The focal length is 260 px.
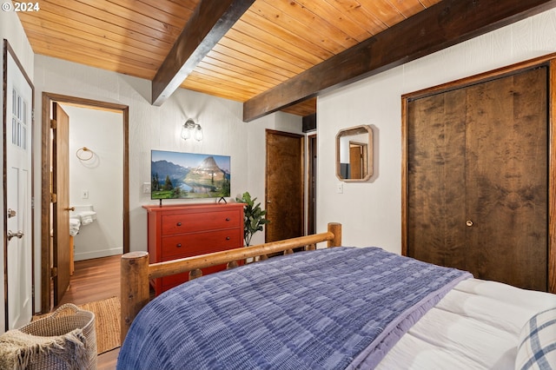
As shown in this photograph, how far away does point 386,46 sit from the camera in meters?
2.02

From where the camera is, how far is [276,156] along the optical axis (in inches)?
169

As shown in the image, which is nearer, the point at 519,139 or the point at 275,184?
the point at 519,139

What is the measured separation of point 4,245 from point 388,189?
2982 millimetres

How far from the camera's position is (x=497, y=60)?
191 cm

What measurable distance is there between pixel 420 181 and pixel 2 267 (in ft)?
10.3

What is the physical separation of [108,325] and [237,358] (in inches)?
84.1

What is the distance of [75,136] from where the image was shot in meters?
4.11

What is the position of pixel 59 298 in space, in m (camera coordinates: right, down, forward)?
(-2.22, 1.15, 2.60)

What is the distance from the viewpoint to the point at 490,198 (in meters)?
1.96

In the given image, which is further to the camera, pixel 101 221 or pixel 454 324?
pixel 101 221

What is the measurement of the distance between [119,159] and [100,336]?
319 centimetres

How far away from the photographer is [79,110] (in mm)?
4113

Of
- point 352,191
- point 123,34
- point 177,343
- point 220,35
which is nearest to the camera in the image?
point 177,343

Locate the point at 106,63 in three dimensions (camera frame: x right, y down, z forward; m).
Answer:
(-1.77, -1.25, 2.65)

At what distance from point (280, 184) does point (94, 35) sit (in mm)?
2979

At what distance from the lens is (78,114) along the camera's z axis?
412 centimetres

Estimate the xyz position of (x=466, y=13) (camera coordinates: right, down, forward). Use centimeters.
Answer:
(117, -107, 159)

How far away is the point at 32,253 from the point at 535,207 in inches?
160

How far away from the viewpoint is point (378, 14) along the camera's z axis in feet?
6.06

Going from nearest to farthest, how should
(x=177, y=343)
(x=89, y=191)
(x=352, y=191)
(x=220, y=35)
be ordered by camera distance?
(x=177, y=343)
(x=220, y=35)
(x=352, y=191)
(x=89, y=191)

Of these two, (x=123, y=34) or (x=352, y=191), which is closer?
(x=123, y=34)

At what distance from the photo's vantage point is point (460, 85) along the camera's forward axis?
210 centimetres
